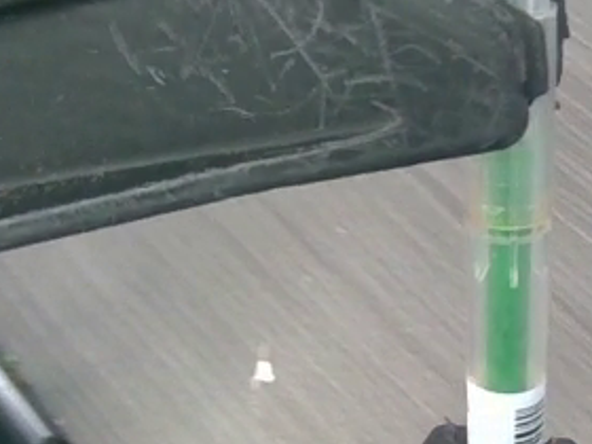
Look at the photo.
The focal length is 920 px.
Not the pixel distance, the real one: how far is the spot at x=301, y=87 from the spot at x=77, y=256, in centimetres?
47.4 cm
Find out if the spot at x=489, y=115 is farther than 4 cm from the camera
yes
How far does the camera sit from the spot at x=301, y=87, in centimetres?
9.5 cm
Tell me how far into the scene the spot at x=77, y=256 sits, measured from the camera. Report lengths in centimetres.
55.4 cm
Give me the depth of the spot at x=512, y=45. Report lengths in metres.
0.086 m
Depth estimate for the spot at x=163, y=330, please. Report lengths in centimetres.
51.2 cm
